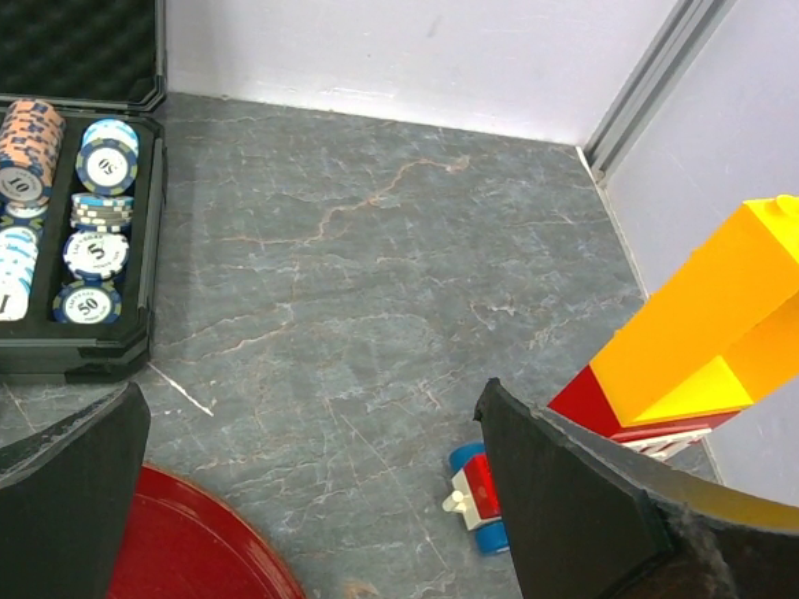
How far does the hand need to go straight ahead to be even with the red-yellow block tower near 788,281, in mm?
It's 37 mm.
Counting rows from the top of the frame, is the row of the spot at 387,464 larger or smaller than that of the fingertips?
The row number is larger for the spot at 387,464.
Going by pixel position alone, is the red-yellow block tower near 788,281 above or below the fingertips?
The red-yellow block tower near 788,281 appears above the fingertips in the image.
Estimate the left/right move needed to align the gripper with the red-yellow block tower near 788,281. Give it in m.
I'd say 0.138 m to the right.
